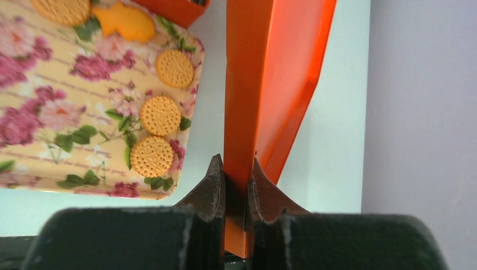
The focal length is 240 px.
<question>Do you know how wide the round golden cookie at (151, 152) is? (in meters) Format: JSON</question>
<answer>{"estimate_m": 0.046}</answer>
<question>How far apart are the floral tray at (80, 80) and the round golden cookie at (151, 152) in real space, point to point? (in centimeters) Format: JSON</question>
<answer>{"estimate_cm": 10.3}</answer>
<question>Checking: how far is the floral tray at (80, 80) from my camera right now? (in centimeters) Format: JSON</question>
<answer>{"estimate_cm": 24.5}</answer>
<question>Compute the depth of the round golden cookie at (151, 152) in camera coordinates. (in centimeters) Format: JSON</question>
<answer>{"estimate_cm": 27.7}</answer>
